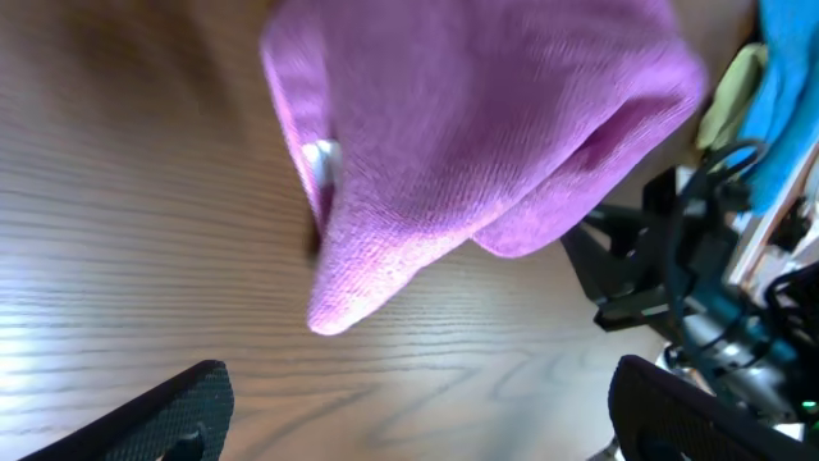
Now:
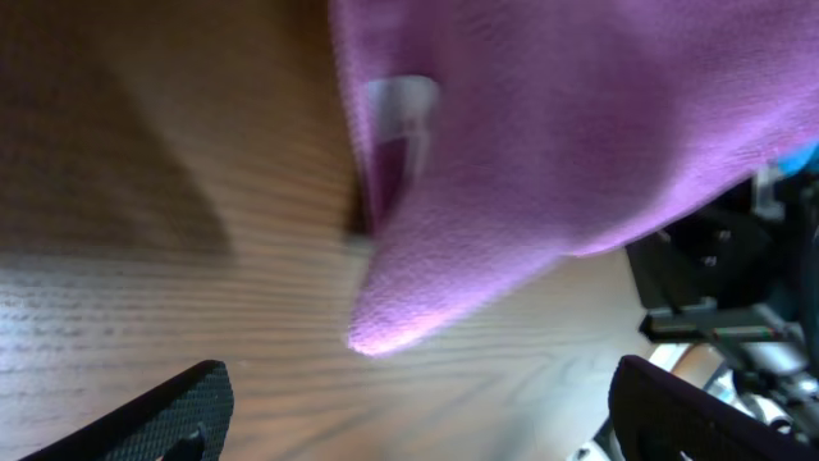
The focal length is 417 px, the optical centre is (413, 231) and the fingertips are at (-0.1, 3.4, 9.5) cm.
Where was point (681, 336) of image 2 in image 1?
[623, 322]
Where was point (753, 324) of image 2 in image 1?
[660, 303]
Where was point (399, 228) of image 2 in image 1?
[329, 241]
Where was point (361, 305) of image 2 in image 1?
[312, 298]
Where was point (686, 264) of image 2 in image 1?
[610, 258]
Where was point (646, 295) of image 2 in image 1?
[589, 289]
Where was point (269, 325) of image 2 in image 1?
[257, 321]
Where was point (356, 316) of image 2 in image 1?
[309, 305]
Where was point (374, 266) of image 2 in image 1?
[315, 270]
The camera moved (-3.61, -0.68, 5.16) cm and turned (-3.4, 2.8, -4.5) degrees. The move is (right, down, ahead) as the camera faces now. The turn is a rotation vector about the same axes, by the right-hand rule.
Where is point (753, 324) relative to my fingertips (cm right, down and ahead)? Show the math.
Same point in image 1: (660, 303)
Lens distortion: small
Without the rotation = (660, 303) rotated by (3.4, -2.8, 4.5) degrees = (626, 294)
Disparity in x = 626 - 753 = -127 px
Pixels from centre = 626 - 413 = 213 px
Depth = (focal length * move right - pixels from centre * move ahead) / disparity = (417 * (-3.61) - 213 * 5.16) / (-127) = (-1505.37 - 1099.08) / (-127) = -2604.45 / (-127) = 20.5 cm
Right of the camera: about 16.9 cm
Down from the camera: about 4.7 cm
Offset = (right, down, depth) - fingertips = (16.9, 4.7, 20.5) - (-0.1, 3.4, 9.5) = (17.0, 1.3, 11.0) cm
If I closed now, would that point be between the fingertips? no
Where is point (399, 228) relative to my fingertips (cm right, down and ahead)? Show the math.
Same point in image 1: (329, 241)
Lens distortion: small
Without the rotation = (329, 241) rotated by (3.4, -2.8, 4.5) degrees = (308, 209)
Disparity in x = 308 - 399 = -91 px
Pixels from centre = 308 - 413 = -105 px
Depth = (focal length * move right - pixels from centre * move ahead) / disparity = (417 * (-3.61) - (-105) * 5.16) / (-91) = (-1505.37 - (-541.8)) / (-91) = -963.57 / (-91) = 10.6 cm
Right of the camera = (x - centre x) * depth / focal length = (399 - 413) * 10.6 / 417 = -0.4 cm
Down from the camera = (y - centre y) * depth / focal length = (228 - 231) * 10.6 / 417 = -0.1 cm
Offset = (right, down, depth) - fingertips = (-0.4, -0.1, 10.6) - (-0.1, 3.4, 9.5) = (-0.3, -3.5, 1.1) cm
If I closed now, would that point be between the fingertips? no
